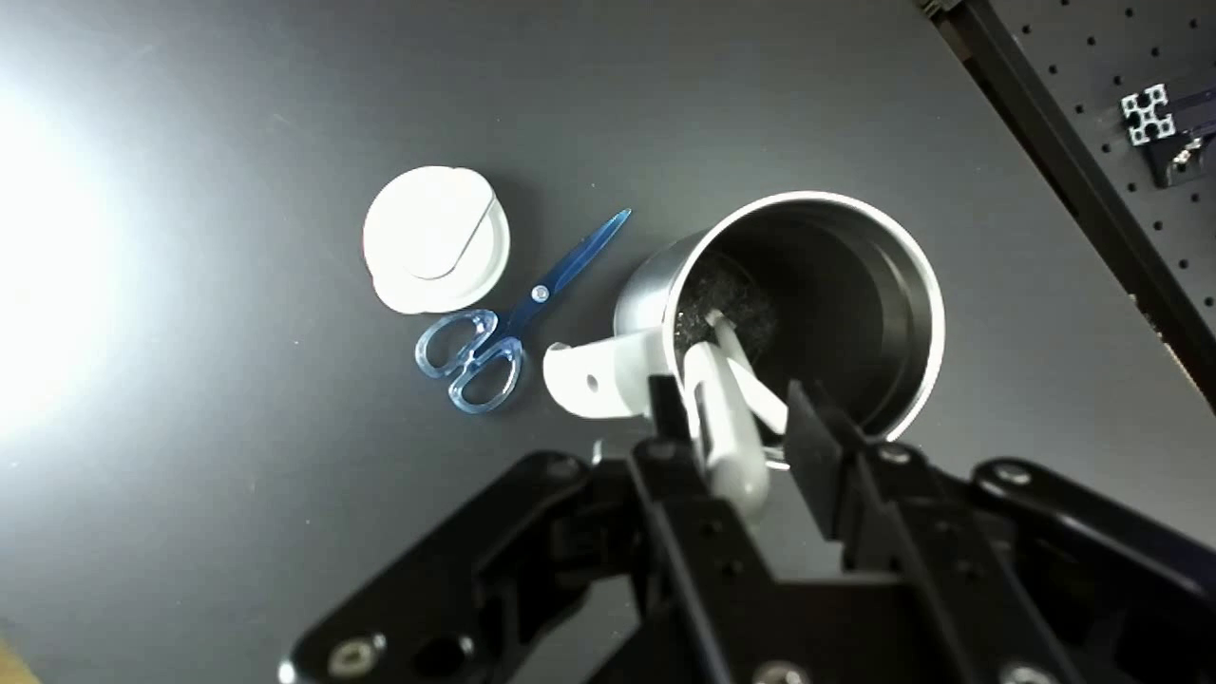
The estimated width of the white round lid located at (x=437, y=236) is 0.087 meters.
The distance from the camera to the white round lid located at (x=437, y=236) comes out to 0.420 meters.
